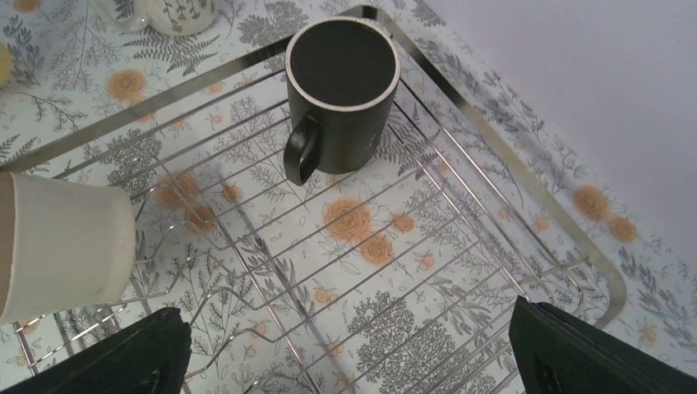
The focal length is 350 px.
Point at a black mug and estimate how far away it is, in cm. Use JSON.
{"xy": [342, 57], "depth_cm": 25.1}
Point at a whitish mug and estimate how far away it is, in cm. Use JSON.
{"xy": [177, 16], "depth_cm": 38.9}
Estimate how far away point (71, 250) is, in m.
0.212
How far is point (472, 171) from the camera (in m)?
0.383
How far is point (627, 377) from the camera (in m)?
0.060
